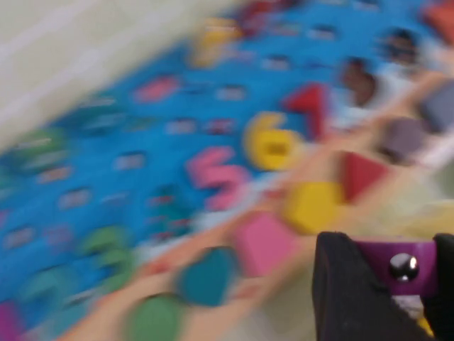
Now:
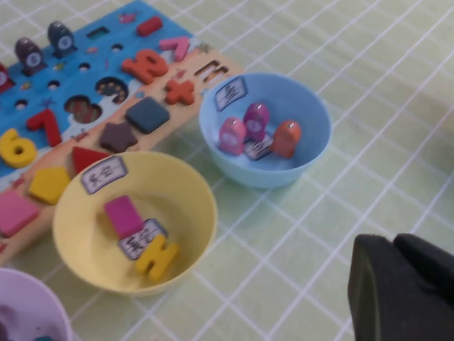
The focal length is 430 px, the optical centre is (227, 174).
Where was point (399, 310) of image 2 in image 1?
on the gripper
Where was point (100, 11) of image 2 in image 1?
out of view
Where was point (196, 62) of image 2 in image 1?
out of view
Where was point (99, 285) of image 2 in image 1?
out of view
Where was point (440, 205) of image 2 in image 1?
out of view
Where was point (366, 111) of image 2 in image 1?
out of view
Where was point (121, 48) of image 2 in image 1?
out of view
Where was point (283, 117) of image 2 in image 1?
out of view
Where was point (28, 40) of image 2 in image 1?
out of view
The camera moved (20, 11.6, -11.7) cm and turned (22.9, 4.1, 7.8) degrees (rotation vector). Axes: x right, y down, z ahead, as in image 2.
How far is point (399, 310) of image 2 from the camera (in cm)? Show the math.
Same point in image 1: it moves with the camera, so can't triangulate
Depth by eye ≈ 7.5 cm
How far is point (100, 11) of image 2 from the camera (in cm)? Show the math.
Same point in image 1: out of view, so can't triangulate
Depth by eye ≈ 54.7 cm
